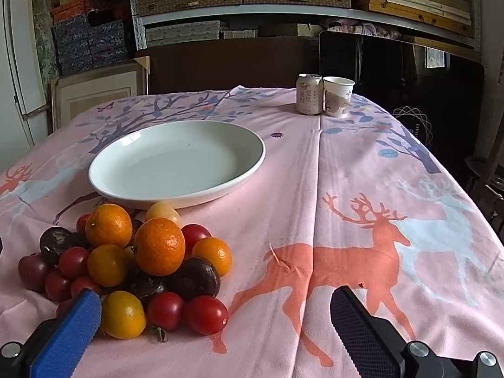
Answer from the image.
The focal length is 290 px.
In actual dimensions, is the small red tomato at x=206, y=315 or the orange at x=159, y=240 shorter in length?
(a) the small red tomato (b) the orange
(a) the small red tomato
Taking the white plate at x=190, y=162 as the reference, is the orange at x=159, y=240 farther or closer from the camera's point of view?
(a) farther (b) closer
(b) closer
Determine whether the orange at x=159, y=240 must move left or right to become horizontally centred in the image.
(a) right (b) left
(a) right
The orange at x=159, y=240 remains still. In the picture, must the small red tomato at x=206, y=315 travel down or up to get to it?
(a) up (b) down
(a) up
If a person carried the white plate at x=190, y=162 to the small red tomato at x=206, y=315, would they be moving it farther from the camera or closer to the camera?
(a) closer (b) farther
(a) closer
